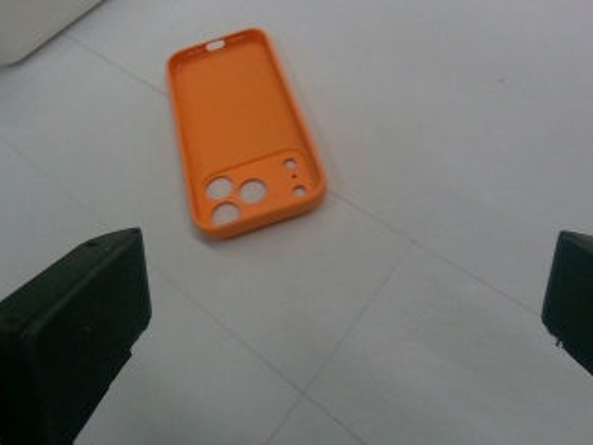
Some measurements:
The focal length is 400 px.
What's the camera's distance to the spot at <204, 177>? Answer: approximately 9.5 in
Depth of the spot at <580, 390> from the viewer? Answer: approximately 6.5 in
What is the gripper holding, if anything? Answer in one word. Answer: Nothing
In this picture, how far from the camera is the case at <245, 130>? Answer: approximately 10.0 in
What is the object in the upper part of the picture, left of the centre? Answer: It is an orange phone case.
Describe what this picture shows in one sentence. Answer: An empty orange phone case lies on a pale surface marked with thin lines, with two dark gripper fingers at the left and right edges of the view.
Compute the depth of the spot at <462, 364> in camera coordinates. Answer: approximately 7.0 in
